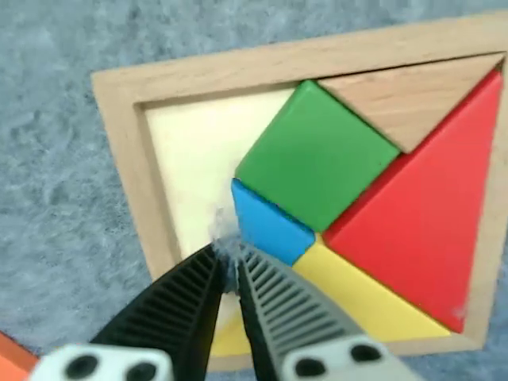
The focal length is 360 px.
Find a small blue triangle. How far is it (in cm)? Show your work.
Location: (267, 225)
Edges: (236, 206), (304, 251)
Apparent span = √((304 - 236)² + (251 - 206)²) = 82 px
True span ≈ 2.7 cm
Distance from the camera = focal length × true span / apparent span = 360 × 2.7 / 82 = 11.9 cm
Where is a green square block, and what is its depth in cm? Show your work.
Location: (317, 155)
Edges: (279, 207), (353, 114)
Apparent span = √((353 - 279)² + (207 - 114)²) = 119 px
True span ≈ 3.5 cm
Distance from the camera = focal length × true span / apparent span = 360 × 3.5 / 119 = 10.6 cm
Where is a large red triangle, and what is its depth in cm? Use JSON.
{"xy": [421, 215], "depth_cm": 11.2}
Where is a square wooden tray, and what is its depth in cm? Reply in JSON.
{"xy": [120, 142], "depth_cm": 10.6}
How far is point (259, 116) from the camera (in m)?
0.108
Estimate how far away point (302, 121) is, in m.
0.101
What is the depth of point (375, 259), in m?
0.119
